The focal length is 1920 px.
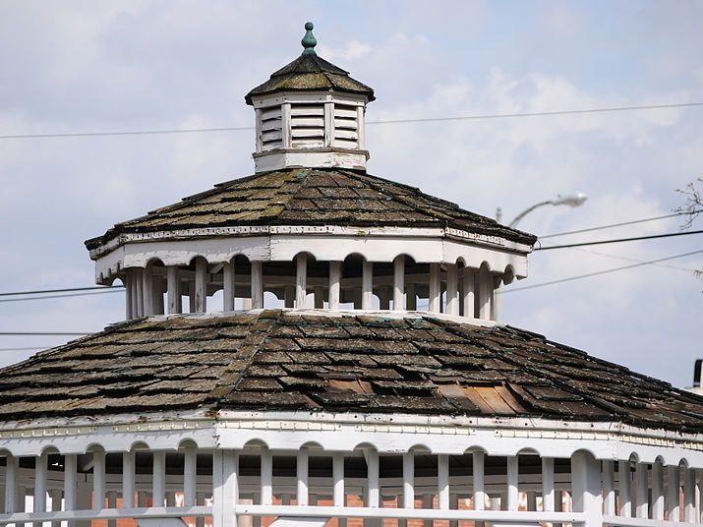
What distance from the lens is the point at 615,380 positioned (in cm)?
3650

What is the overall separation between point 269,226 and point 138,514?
6395 millimetres

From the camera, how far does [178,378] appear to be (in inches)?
1265

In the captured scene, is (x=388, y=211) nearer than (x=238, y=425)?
No

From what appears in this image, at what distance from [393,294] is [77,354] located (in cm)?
608

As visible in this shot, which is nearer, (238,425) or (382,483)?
(238,425)

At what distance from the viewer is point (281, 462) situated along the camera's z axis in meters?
37.1

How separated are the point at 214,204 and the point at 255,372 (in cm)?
629

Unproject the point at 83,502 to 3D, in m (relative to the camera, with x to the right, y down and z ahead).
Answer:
(-5.34, 4.76, 38.06)

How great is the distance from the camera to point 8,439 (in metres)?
32.5

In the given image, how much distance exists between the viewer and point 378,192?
37.3m

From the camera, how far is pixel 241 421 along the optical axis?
99.3 feet

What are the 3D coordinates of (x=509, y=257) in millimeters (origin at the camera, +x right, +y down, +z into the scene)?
(3093, -125, 37460)

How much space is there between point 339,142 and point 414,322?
5531mm

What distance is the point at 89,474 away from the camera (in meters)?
37.2

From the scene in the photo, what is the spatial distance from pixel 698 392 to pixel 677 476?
34.0 metres

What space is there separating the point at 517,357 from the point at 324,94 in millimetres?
7457

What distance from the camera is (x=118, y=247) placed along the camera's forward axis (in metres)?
36.8

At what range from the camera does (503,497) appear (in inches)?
1461

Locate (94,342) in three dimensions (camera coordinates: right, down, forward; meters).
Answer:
(-4.84, 1.49, 36.12)

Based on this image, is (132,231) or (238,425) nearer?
(238,425)
